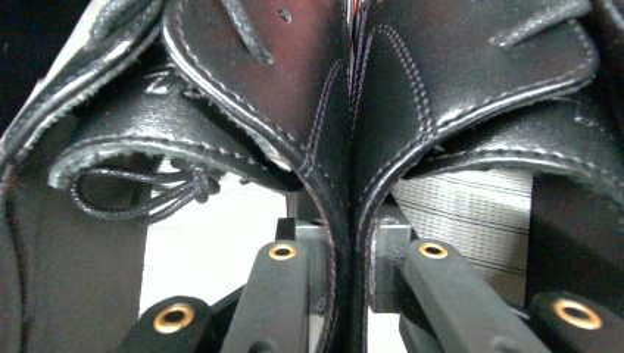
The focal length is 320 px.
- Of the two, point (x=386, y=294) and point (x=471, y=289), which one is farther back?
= point (x=386, y=294)
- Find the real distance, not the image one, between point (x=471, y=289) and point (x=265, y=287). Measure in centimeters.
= 4.1
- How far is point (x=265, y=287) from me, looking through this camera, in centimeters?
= 6.3
